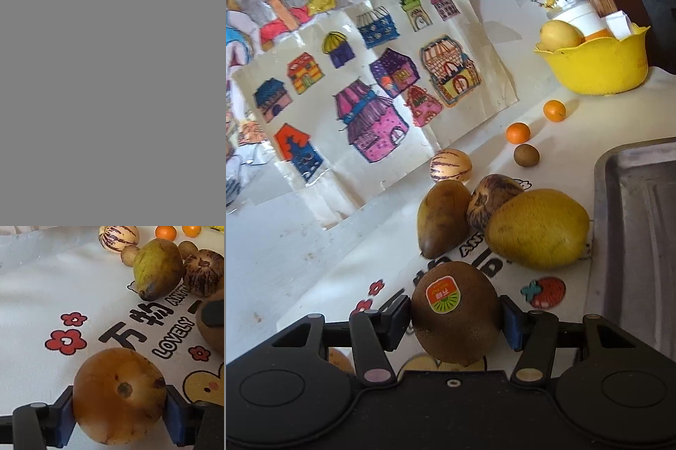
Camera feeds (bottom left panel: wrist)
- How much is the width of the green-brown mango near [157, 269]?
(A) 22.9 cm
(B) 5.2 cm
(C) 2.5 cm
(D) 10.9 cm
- (B) 5.2 cm
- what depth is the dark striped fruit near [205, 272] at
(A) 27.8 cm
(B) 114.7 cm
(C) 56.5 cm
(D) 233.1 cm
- (A) 27.8 cm
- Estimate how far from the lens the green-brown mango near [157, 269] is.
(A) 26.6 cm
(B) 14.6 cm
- (A) 26.6 cm
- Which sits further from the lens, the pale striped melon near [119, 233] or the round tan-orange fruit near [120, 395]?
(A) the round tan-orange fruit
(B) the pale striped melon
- (B) the pale striped melon
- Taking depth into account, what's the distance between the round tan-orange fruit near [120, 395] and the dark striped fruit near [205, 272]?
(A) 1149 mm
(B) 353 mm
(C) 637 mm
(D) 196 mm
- (D) 196 mm
